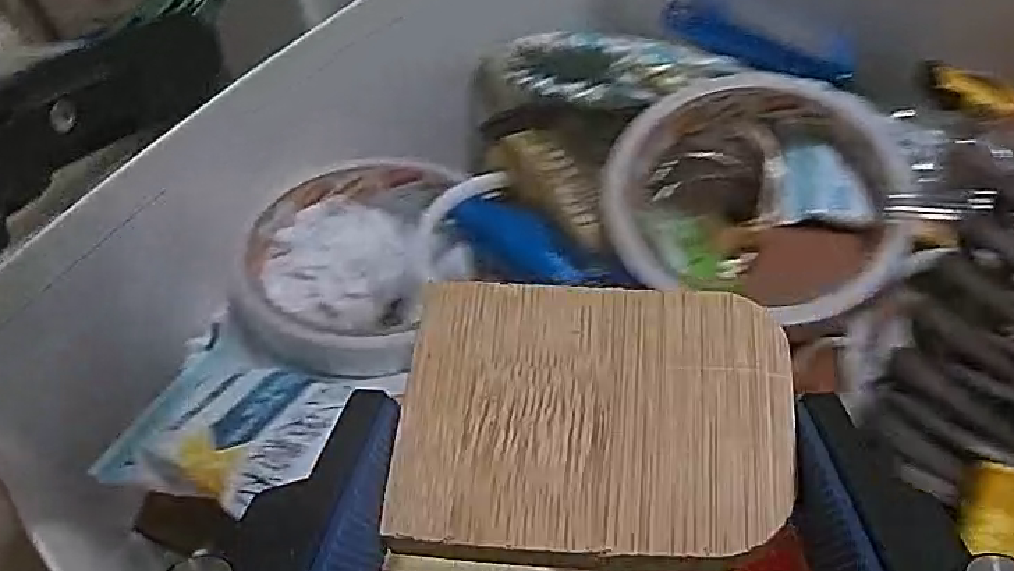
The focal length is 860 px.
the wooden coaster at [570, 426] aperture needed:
2 inches
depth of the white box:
9 inches
